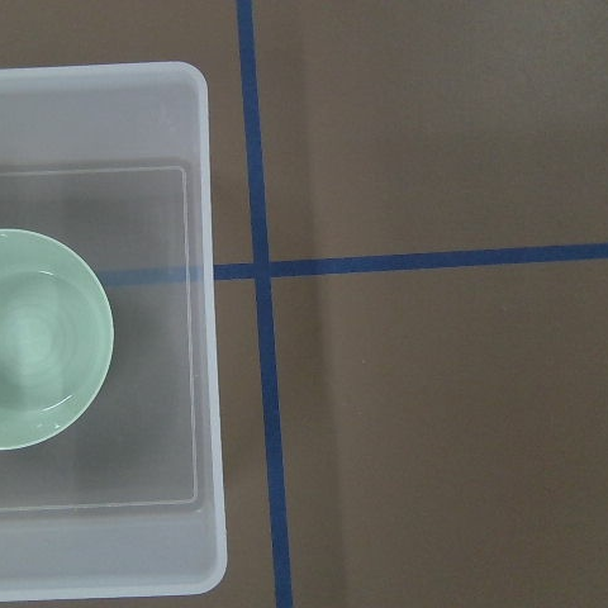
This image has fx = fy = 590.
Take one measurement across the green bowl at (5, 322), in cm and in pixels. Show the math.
Actual size ≈ 12.2 cm
Edge pixels: (3, 229), (3, 449)
Size in pixels = 449 - 229 = 220 px
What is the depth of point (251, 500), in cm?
35.5
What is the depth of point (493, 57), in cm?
38.4
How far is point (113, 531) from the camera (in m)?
0.342
